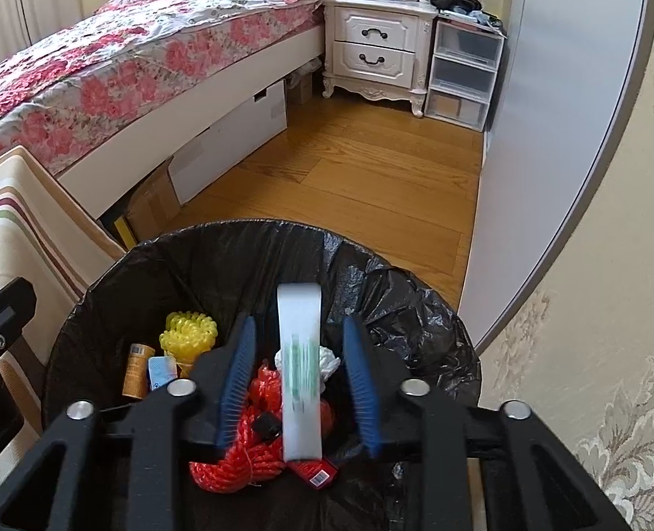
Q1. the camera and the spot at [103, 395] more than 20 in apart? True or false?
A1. False

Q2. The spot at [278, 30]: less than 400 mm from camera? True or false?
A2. False

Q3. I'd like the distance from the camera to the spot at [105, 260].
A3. 37.8 cm

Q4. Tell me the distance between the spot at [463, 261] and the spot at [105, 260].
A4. 92.5 cm

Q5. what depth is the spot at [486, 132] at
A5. 149.7 cm

